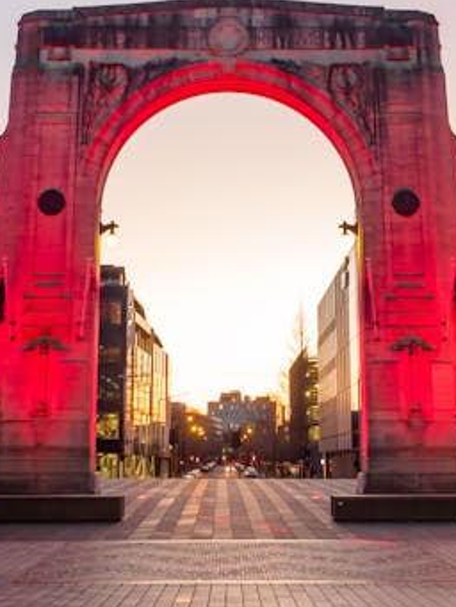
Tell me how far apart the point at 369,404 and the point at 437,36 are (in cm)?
1234

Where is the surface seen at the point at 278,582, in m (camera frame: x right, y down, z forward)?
(0.73, 4.00, 12.89)

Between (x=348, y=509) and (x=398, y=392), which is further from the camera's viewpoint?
(x=398, y=392)

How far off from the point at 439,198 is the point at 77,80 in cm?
1226

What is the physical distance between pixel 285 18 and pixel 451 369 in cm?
1244

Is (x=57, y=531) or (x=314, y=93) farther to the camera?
(x=314, y=93)

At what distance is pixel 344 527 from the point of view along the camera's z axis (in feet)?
67.1

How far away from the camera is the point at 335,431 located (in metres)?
77.8

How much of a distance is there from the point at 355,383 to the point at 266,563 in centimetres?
4758

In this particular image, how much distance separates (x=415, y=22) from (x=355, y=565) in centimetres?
1918

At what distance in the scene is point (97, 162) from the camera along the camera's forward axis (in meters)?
27.3

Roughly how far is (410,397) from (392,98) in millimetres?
9546

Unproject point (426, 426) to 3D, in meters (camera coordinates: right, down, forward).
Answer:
(5.83, 3.55, 25.69)

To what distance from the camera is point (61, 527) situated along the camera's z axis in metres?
20.7

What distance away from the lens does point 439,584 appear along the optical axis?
1279 centimetres

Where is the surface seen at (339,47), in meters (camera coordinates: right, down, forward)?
(3.67, -8.45, 27.48)

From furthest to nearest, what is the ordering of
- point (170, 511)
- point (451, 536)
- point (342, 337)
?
1. point (342, 337)
2. point (170, 511)
3. point (451, 536)

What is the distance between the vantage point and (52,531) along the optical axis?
65.6 ft

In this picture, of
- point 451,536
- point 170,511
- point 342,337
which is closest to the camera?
point 451,536

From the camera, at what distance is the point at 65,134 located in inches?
1070

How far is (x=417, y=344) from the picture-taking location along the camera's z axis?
1012 inches

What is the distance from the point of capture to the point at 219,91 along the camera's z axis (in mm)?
28646

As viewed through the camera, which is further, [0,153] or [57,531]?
[0,153]
